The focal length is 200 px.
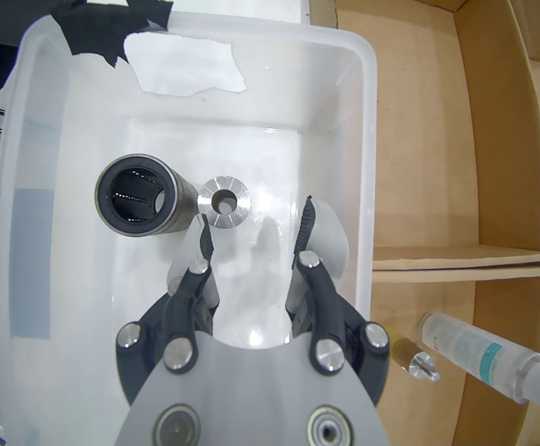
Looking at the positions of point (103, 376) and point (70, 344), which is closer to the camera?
point (70, 344)

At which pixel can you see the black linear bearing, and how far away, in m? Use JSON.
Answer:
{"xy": [139, 194], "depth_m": 0.156}

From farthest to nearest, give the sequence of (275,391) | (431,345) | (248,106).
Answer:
(431,345), (248,106), (275,391)

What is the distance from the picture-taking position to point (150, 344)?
6.7cm

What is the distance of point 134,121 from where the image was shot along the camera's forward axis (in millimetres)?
189

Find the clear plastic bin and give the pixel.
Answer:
(363, 126)

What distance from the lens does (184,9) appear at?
0.651 feet

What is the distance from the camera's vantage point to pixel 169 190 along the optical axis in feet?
0.40

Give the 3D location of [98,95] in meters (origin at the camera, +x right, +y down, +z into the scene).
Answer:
(-0.130, -0.095, 0.150)

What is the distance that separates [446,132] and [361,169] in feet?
0.67

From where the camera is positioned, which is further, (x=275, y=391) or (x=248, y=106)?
(x=248, y=106)

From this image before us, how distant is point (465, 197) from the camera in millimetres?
216

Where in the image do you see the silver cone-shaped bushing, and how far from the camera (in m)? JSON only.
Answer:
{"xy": [224, 202], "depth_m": 0.155}

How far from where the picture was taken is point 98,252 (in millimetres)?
172

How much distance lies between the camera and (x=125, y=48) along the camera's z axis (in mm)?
113

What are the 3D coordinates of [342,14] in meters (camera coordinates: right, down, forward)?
(0.090, -0.227, 0.210)

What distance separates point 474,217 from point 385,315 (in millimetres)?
156

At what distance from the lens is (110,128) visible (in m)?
0.18

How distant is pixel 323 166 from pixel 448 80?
22.5 cm

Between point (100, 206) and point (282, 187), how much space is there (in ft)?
0.47
